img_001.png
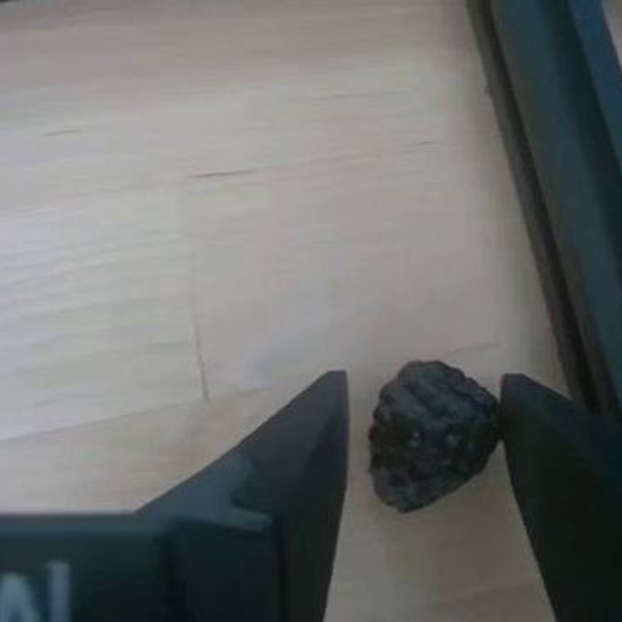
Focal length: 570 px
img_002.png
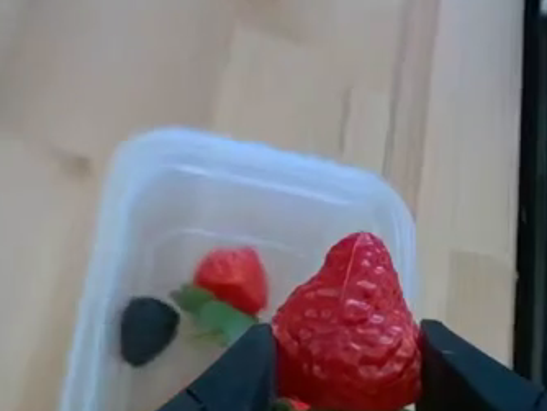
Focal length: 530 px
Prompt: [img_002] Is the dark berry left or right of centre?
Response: Left.

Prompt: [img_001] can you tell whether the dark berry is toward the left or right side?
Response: Right.

